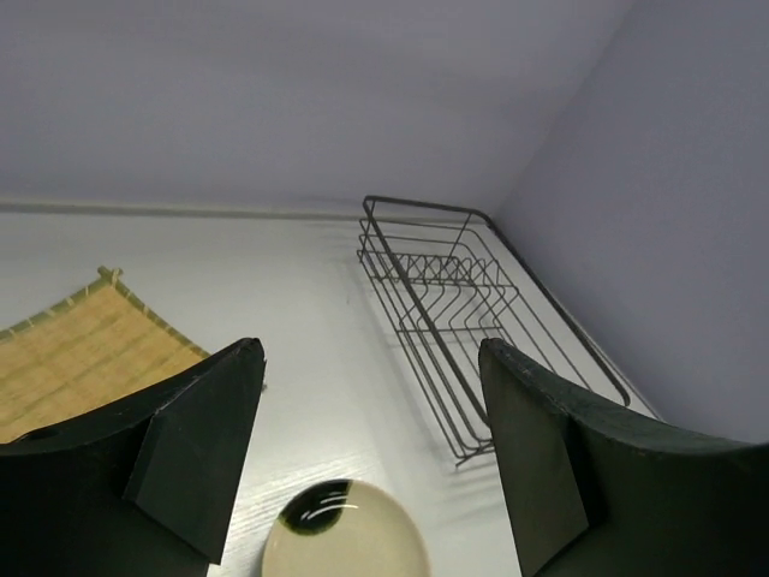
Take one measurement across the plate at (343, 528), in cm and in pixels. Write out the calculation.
Actual size ~ 13.6 cm
Edge pixels: (272, 528), (416, 528)
Apparent size = 416 - 272 = 144 px
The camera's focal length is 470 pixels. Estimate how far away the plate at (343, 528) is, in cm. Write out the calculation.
Distance = focal length * actual size / apparent size = 470 * 13.6 / 144 = 44.4 cm
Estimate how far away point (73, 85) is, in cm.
53.3
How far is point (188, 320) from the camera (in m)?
0.55
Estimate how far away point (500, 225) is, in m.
1.10
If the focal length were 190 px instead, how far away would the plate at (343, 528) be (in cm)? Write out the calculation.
Distance = focal length * actual size / apparent size = 190 * 13.6 / 144 = 17.9 cm
